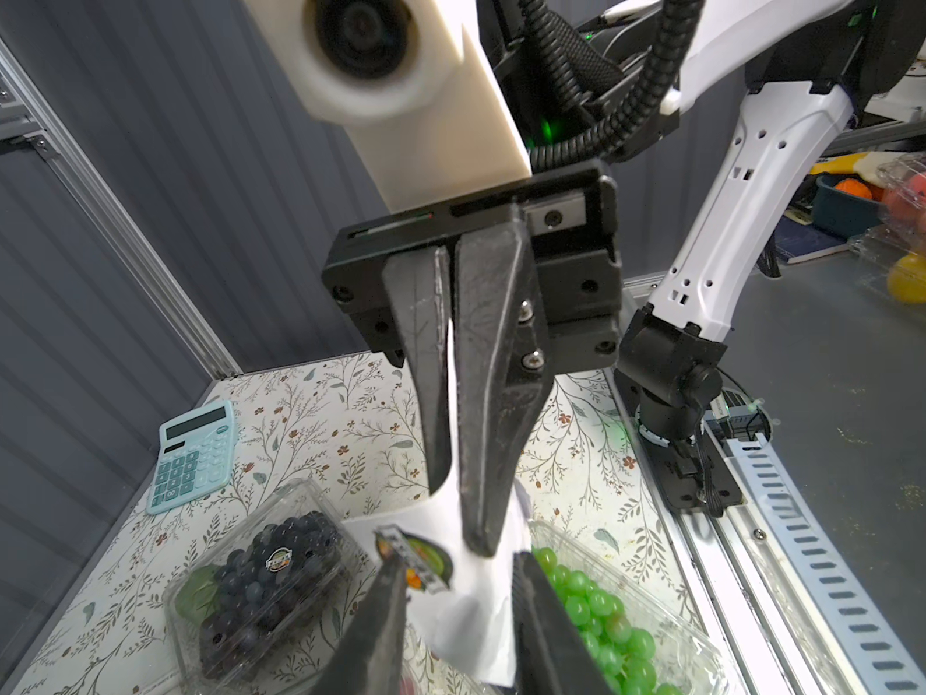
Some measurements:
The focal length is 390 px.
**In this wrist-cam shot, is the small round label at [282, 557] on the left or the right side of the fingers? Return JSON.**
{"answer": "left"}

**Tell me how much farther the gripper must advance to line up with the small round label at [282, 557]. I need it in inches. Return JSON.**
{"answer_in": 7.7}

